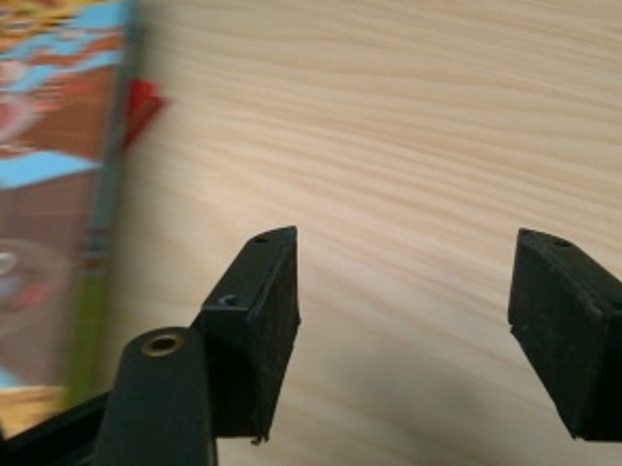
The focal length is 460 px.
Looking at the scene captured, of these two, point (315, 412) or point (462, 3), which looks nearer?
point (315, 412)

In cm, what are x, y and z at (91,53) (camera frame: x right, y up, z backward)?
(-7.8, 6.4, -17.1)

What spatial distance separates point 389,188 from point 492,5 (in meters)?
0.128

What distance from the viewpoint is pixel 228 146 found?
18.0cm

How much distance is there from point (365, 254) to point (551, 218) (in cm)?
6.4

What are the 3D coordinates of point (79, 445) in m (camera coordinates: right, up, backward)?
(-0.031, -0.028, -0.064)

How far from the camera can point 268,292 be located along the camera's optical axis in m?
0.075

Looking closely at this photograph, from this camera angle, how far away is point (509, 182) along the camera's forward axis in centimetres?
15.6

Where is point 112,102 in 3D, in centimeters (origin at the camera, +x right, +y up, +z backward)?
(-6.4, 4.3, -15.7)

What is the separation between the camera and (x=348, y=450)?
11.5 cm

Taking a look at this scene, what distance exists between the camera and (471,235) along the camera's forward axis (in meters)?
0.146

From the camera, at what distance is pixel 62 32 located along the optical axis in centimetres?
18.0

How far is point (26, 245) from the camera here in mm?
123

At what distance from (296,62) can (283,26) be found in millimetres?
29

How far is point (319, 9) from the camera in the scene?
228 mm

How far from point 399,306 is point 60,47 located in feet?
0.500

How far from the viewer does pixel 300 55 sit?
0.208 m

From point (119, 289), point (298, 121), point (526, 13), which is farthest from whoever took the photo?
point (526, 13)

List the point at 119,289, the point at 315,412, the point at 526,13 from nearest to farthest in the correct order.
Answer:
the point at 315,412 → the point at 119,289 → the point at 526,13

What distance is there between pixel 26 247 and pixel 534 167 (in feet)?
0.521

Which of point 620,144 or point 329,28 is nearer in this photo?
point 620,144

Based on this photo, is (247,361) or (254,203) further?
(254,203)

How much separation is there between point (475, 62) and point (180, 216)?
13.9 centimetres
